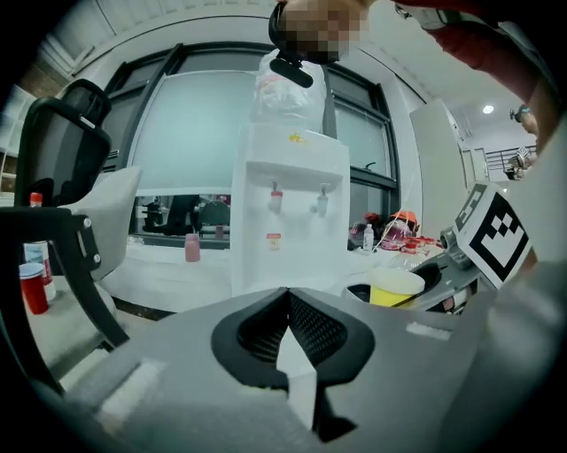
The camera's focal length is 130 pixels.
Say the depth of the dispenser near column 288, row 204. I'd estimate 319mm.
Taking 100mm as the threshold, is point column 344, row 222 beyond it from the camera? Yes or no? Yes
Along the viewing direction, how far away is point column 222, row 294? The camera is 442mm from point column 222, row 294.
